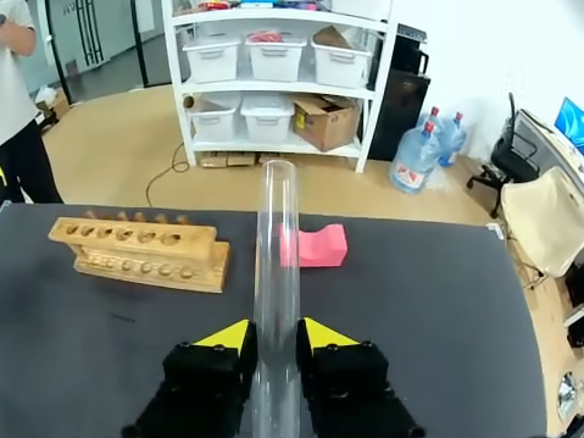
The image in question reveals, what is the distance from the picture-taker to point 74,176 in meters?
1.56

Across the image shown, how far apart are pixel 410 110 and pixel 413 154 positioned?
338 millimetres

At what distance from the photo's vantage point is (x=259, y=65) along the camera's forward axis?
1154 mm

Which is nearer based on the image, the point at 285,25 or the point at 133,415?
the point at 133,415

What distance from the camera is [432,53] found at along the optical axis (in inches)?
55.86

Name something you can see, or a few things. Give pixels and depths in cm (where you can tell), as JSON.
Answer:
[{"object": "pink block", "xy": [316, 245], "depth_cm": 32.0}, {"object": "rack", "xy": [142, 255]}, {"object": "clear glass test tube", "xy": [276, 311]}]

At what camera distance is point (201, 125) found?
1.44 meters

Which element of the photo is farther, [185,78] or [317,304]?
[185,78]

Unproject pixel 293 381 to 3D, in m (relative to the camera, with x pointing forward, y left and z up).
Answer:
(0.098, -0.001, -0.072)

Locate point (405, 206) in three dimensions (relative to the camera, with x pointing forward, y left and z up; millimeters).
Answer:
(1512, -712, 81)

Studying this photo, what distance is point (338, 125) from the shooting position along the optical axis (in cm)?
143.9

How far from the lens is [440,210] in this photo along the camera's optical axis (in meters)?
1.52

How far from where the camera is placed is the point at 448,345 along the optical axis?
0.862 ft

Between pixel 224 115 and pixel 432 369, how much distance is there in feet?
4.95

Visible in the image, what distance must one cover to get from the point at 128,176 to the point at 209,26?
3.948 ft

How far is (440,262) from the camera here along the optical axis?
1.152ft

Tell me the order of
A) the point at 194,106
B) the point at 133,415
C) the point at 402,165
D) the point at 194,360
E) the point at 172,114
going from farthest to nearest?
the point at 172,114, the point at 402,165, the point at 194,106, the point at 133,415, the point at 194,360

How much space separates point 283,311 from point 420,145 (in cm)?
155.0
